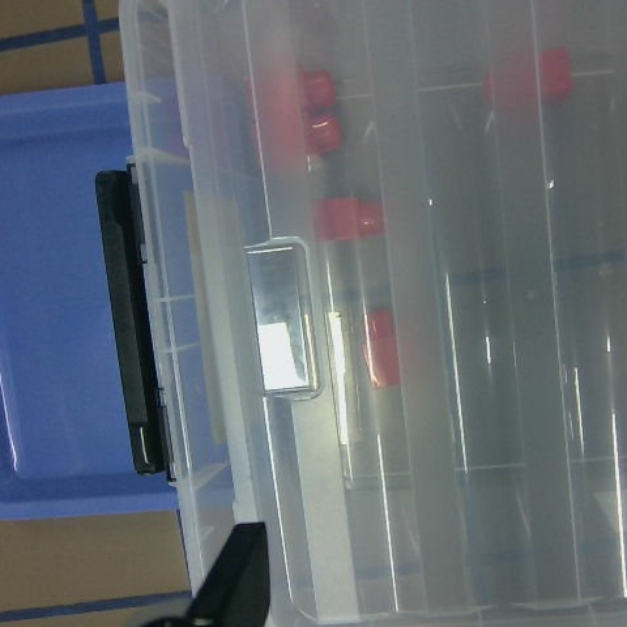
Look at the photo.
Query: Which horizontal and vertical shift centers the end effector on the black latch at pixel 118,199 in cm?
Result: About 17.3 centimetres to the left and 10.2 centimetres up.
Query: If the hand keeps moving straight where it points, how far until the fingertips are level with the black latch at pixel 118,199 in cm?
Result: That'd be 19.2 centimetres.
